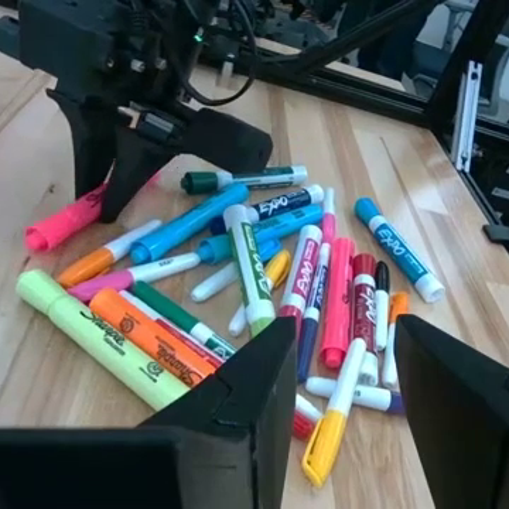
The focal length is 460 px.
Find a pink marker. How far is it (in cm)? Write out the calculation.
Pixel: (55, 228)
Opposite edges: (27, 245), (101, 202)
Size in pixels = sqrt((101 - 27)^2 + (245 - 202)^2) = 86 px
Physical size ≈ 5.3 cm
Depth = focal length * physical size / size in pixels = 460 * 5.3 / 86 = 28.3 cm
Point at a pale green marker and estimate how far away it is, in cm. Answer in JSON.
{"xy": [256, 289], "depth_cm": 28.0}
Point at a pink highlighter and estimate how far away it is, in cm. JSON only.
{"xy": [335, 340], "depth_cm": 28.4}
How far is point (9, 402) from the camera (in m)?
0.211
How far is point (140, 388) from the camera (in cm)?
22.4
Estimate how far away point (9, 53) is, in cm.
27.6
